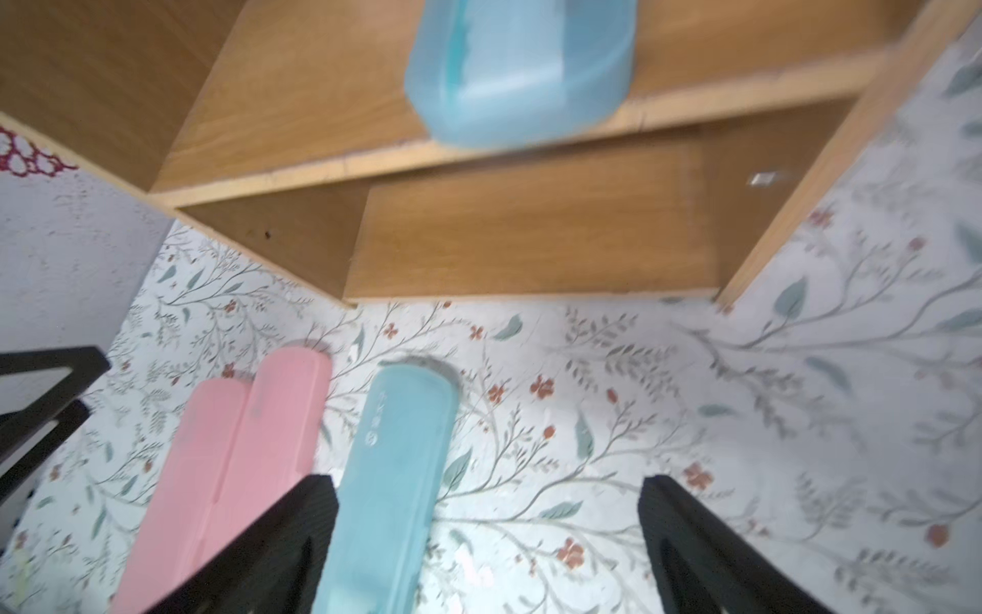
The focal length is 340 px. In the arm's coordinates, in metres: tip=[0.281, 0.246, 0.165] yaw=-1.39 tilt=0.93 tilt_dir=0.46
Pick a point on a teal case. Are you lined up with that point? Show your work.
Teal case: pixel (394, 478)
Where the gripper would land, going straight down: (566, 480)
Gap right in the picture ≈ -0.123 m
Gap up in the picture ≈ -0.002 m
Picture right, in the arm's axes = (cos(yaw), sin(yaw)) = (cos(-1.39), sin(-1.39)) = (0.180, -0.984)
Picture up, in the arm's axes = (-sin(yaw), cos(yaw)) = (0.984, 0.180)
Move = gap right × picture right + gap up × picture up = -0.123 × (0.180, -0.984) + (-0.002) × (0.984, 0.180) = (-0.024, 0.121) m
New position = tip + move = (0.281, 0.246) + (-0.024, 0.121) = (0.257, 0.367) m
Length of the move = √((-0.024)² + 0.121²) = 0.123 m
Lined up (within 0.02 m)? 0.123 ≥ 0.02, so no
